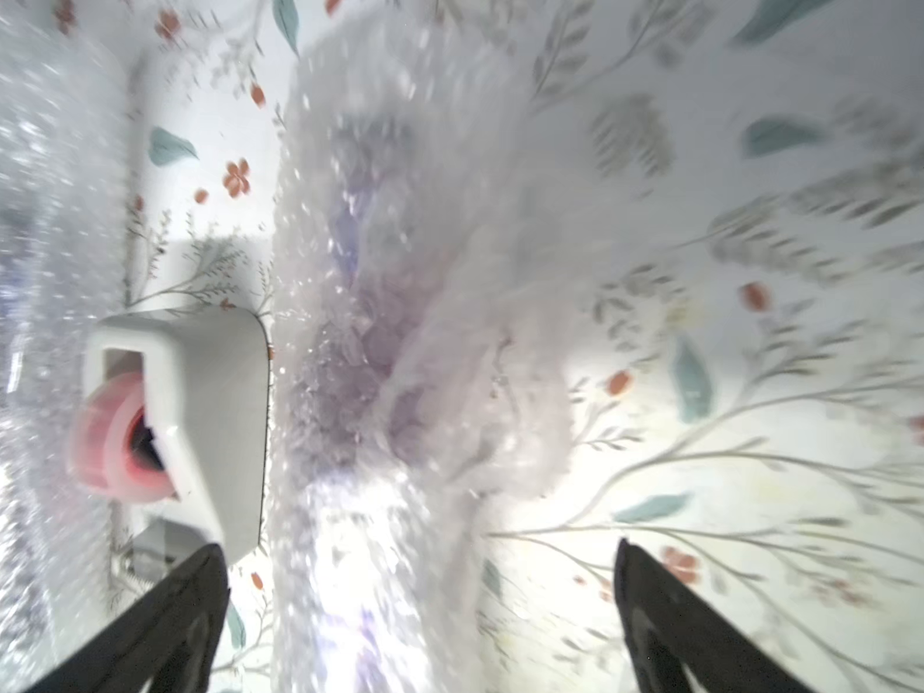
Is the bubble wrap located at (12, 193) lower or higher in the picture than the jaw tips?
higher
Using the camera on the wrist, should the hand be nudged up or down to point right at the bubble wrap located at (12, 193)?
up
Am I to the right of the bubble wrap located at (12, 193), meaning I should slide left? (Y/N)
Y
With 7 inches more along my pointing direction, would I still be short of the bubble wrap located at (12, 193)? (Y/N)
N
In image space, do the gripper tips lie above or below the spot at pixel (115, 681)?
above
